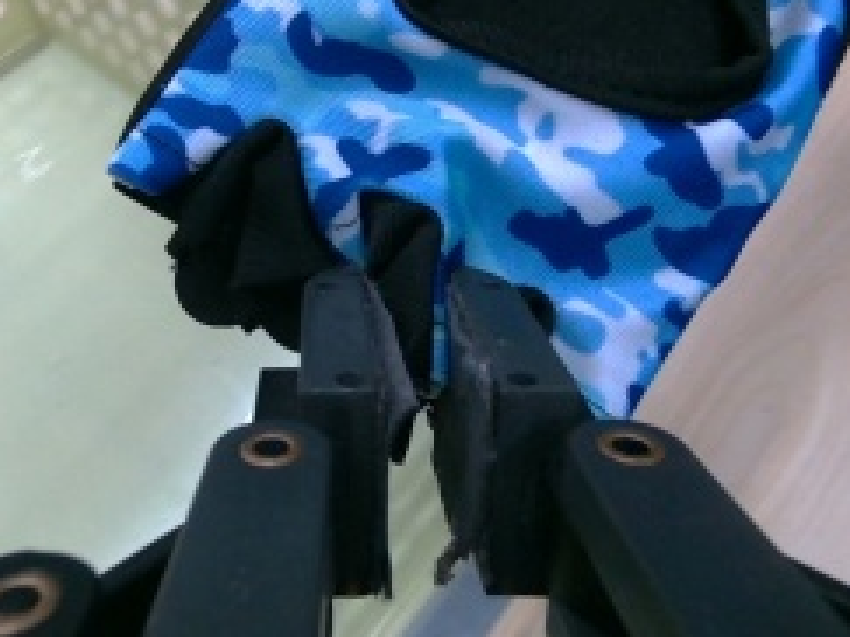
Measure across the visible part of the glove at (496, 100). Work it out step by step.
True size ≈ 8.3 cm
Endpoints: (174, 56), (801, 143)
Size in pixels = sqrt((801 - 174)^2 + (143 - 56)^2) = 633 px
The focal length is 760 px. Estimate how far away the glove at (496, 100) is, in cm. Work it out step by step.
Distance from the camera = focal length * true size / size in pixels = 760 * 8.3 / 633 = 10.0 cm
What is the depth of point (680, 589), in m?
0.046
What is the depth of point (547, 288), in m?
0.098
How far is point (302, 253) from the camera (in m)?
0.096
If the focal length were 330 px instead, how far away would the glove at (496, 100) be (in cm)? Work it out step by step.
Distance from the camera = focal length * true size / size in pixels = 330 * 8.3 / 633 = 4.3 cm
